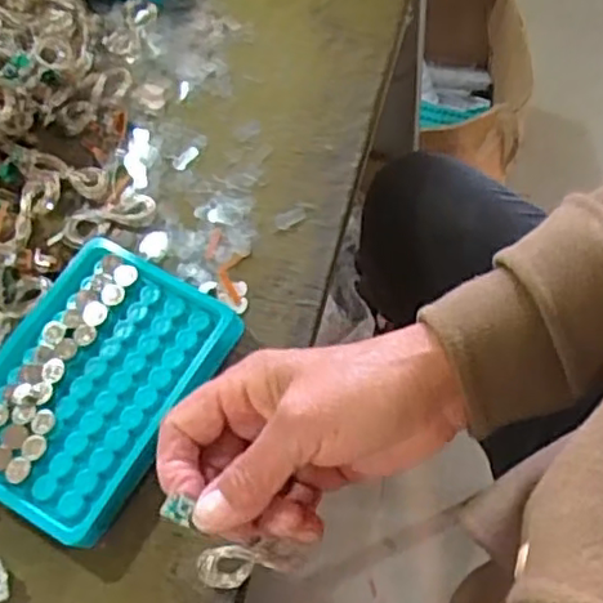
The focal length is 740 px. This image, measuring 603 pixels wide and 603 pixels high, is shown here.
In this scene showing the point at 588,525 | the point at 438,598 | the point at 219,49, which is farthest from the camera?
the point at 438,598

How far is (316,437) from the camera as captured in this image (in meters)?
0.296

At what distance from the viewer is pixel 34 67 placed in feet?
1.387

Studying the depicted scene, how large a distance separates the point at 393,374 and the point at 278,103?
9.17 inches

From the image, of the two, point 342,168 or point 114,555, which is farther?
point 342,168

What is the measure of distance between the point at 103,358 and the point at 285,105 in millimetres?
192

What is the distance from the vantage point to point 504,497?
418 mm

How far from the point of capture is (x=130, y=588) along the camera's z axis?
1.218 ft

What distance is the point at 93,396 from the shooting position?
38.6cm

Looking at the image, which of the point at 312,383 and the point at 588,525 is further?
the point at 312,383

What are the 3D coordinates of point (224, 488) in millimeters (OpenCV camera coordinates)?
(-30, 74, 311)

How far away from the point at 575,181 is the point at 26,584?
3.642 ft

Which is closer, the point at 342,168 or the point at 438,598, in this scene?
the point at 342,168

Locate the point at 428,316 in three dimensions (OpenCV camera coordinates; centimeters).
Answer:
(5.5, 0.6, 31.6)

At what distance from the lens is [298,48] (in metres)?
0.482

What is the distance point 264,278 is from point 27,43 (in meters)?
0.202

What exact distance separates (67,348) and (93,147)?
0.137 metres

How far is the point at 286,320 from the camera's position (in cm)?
41.0

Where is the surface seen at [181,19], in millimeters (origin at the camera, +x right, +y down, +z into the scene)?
(-81, -189, 493)

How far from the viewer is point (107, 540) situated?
381 mm

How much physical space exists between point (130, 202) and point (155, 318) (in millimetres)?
84

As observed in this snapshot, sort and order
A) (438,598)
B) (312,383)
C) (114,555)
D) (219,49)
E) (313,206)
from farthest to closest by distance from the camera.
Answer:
(438,598), (219,49), (313,206), (114,555), (312,383)

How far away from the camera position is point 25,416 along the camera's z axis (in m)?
0.380
